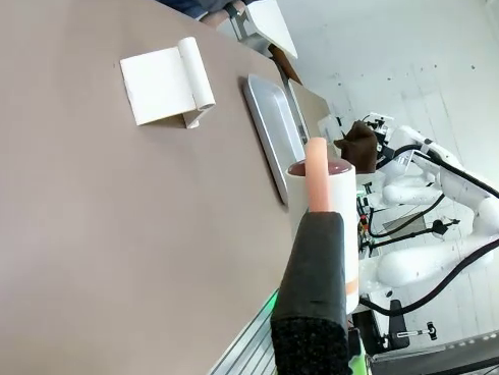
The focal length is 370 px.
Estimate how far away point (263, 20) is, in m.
1.236
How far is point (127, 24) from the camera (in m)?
0.459
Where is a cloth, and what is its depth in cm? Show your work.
Position in the image: (357, 146)
Opposite edges: (347, 133), (375, 162)
Apparent size = √((375 − 347)² + (162 − 133)²) = 40 px
True size ≈ 10.9 cm
Distance from the camera = focal length × true size / apparent size = 370 × 10.9 / 40 = 100.8 cm
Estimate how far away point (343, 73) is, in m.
3.700
